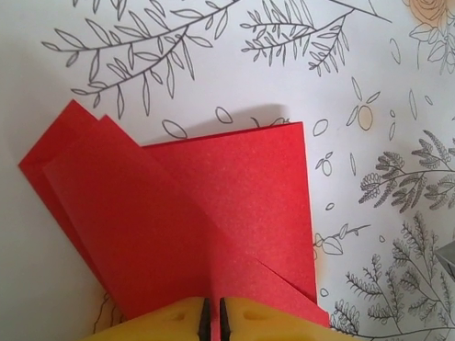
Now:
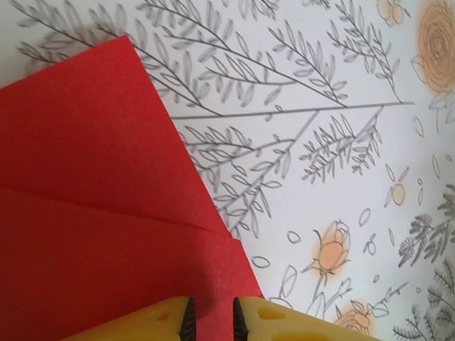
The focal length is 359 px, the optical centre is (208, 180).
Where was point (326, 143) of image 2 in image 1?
[277, 22]
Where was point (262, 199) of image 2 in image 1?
[184, 53]
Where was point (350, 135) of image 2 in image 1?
[309, 25]
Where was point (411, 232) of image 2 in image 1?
[377, 167]
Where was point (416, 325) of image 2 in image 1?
[376, 280]
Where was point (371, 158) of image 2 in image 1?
[334, 62]
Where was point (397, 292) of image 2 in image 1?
[355, 232]
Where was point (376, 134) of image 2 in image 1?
[342, 37]
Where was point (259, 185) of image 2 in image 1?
[182, 34]
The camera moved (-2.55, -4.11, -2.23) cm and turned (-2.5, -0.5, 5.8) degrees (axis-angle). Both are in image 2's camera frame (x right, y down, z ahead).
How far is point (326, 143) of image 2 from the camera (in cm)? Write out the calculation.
Same point in image 1: (277, 22)
Lens distortion: small
Without the rotation = (277, 22) rotated by (2.5, 0.5, -5.8) degrees = (264, -4)
Disparity in y = -4 - 143 = -147 px
Pixels from centre = -4 - 180 = -184 px
Depth = (focal length * move down - pixels from centre * move ahead) / disparity = (359 * (-4.11) - (-184) * (-2.23)) / (-147) = (-1475.49 - 410.32) / (-147) = -1885.81 / (-147) = 12.8 cm
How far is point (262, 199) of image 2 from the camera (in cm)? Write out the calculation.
Same point in image 1: (184, 53)
Lens distortion: small
Without the rotation = (184, 53) rotated by (2.5, 0.5, -5.8) degrees = (173, 38)
Disparity in y = 38 - 199 = -161 px
Pixels from centre = 38 - 180 = -142 px
Depth = (focal length * move down - pixels from centre * move ahead) / disparity = (359 * (-4.11) - (-142) * (-2.23)) / (-161) = (-1475.49 - 316.66) / (-161) = -1792.15 / (-161) = 11.1 cm
